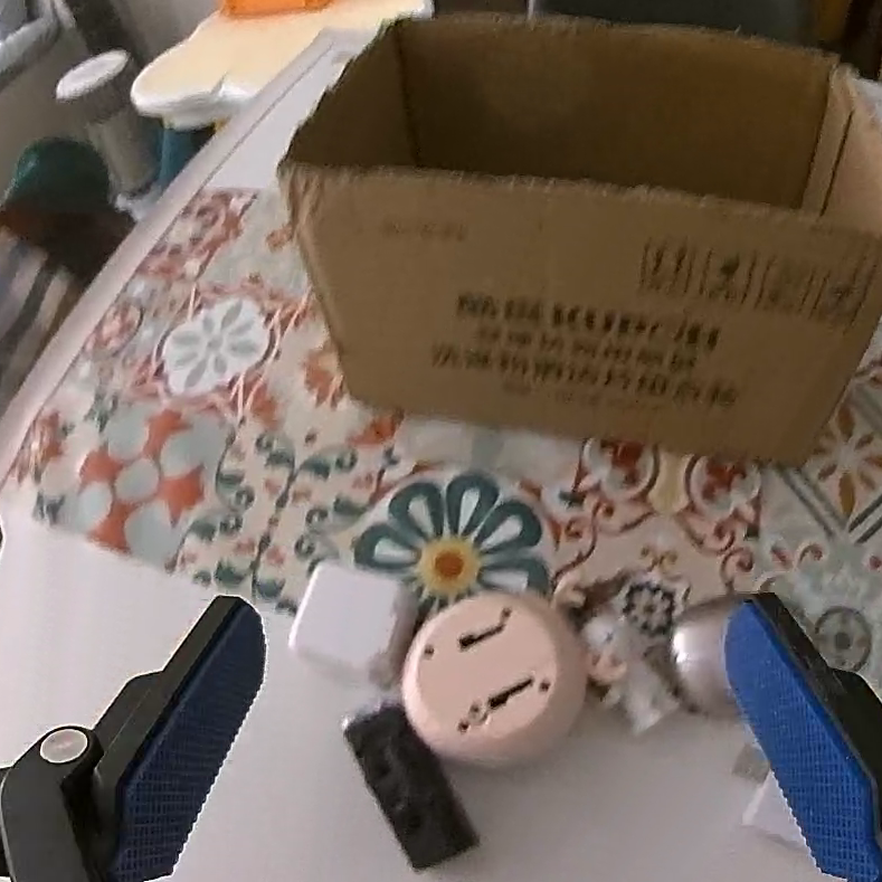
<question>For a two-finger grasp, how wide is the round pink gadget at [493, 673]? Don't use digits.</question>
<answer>seven centimetres</answer>
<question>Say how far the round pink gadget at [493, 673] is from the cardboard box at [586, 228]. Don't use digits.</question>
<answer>sixteen centimetres</answer>
